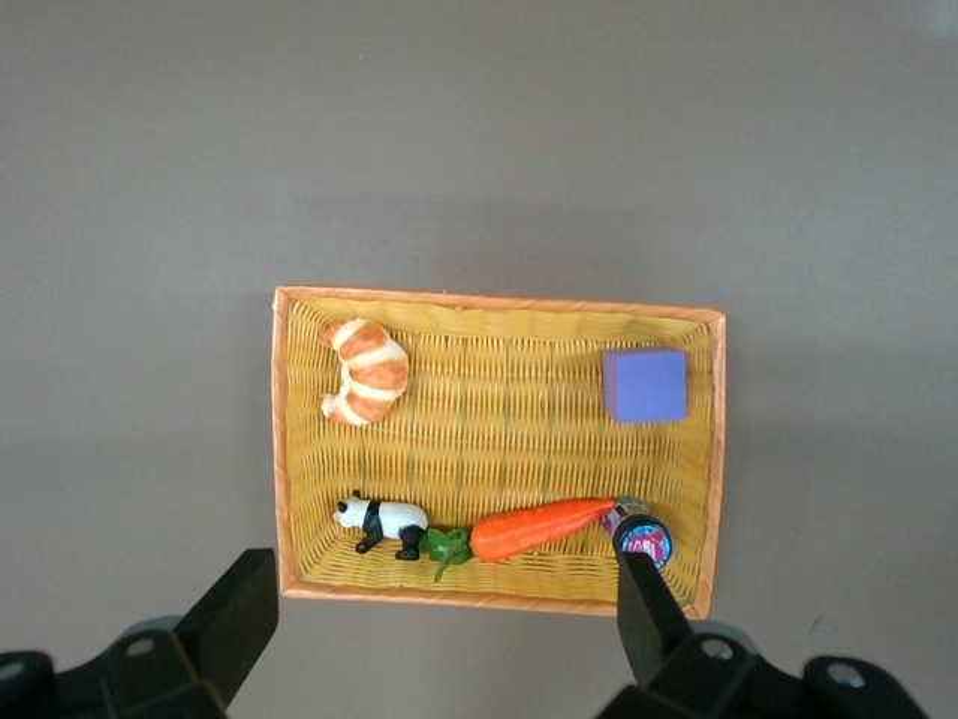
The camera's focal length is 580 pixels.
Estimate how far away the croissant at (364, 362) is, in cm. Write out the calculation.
True size ~ 9.6 cm
Edge pixels: (364, 319), (364, 424)
Apparent size = 424 - 319 = 105 px
Depth = focal length * true size / apparent size = 580 * 9.6 / 105 = 53.0 cm
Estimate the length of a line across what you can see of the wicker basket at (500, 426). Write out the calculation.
True size ~ 39.6 cm
Edge pixels: (274, 440), (721, 465)
Apparent size = sqrt((721 - 274)**2 + (465 - 440)**2) = 448 px
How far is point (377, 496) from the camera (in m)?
0.579
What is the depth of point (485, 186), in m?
0.554
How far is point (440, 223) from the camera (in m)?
0.558
